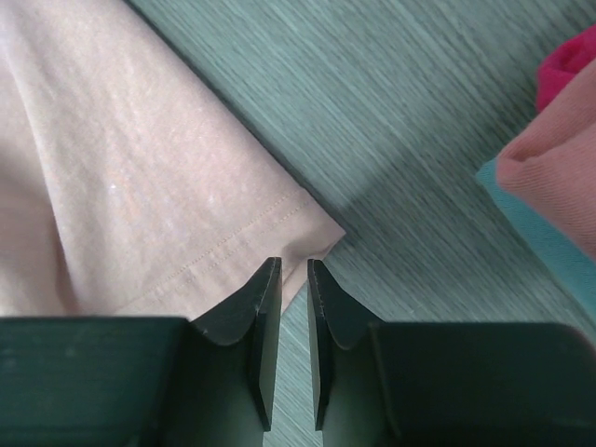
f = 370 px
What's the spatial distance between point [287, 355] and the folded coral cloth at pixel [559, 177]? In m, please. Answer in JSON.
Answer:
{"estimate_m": 0.145}
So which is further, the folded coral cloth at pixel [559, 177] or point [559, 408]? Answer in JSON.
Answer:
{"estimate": "folded coral cloth at pixel [559, 177]"}
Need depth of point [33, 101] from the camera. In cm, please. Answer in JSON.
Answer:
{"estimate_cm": 15.2}
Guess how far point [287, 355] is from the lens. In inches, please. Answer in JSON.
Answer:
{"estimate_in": 7.2}
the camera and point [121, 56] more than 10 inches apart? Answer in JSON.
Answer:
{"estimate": false}
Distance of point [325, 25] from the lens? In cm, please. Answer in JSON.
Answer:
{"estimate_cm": 13.5}
